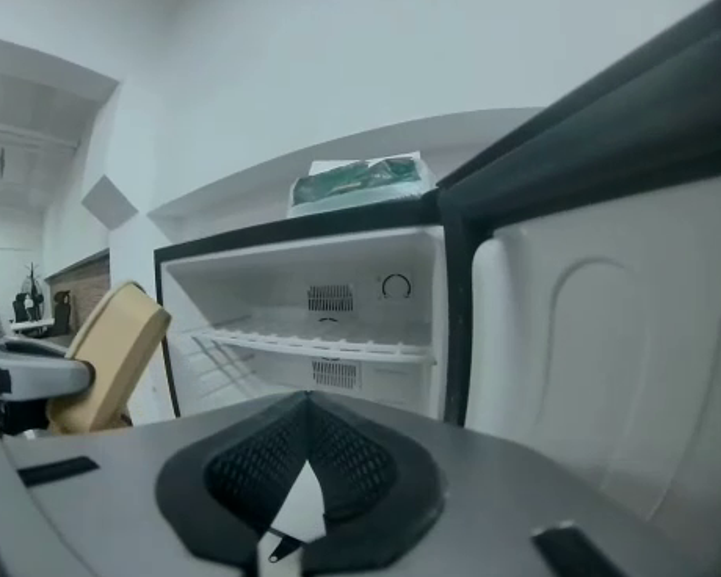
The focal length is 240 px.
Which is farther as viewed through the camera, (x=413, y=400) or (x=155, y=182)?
(x=155, y=182)

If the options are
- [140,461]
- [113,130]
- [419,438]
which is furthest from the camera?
[113,130]

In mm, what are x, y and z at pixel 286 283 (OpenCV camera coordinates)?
(-149, -11, 457)

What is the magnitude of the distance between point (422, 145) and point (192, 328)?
60.7 cm

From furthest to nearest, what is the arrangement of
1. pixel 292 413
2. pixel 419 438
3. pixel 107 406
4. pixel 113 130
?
pixel 113 130, pixel 107 406, pixel 292 413, pixel 419 438

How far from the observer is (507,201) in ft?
0.29

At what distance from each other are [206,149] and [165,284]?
531 millimetres

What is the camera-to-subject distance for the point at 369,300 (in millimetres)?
413

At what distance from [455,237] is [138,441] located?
0.16 m

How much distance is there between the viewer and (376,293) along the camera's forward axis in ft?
1.34

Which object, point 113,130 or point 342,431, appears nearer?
point 342,431

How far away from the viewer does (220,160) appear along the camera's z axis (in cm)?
54.1

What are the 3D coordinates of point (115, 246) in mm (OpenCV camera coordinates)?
(-1139, -192, 739)

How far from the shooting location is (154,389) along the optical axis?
27.09 inches

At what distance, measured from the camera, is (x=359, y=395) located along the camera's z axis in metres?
0.43

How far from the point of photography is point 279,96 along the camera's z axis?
475 millimetres

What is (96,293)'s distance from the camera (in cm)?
125.8

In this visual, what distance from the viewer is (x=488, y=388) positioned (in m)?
0.10

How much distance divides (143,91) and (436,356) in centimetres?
138.0

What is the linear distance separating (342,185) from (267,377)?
1.433ft

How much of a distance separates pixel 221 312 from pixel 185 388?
0.484 feet

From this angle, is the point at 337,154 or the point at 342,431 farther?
the point at 337,154

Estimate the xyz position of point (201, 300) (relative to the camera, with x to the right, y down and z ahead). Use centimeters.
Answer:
(-26.4, 2.2, 33.9)
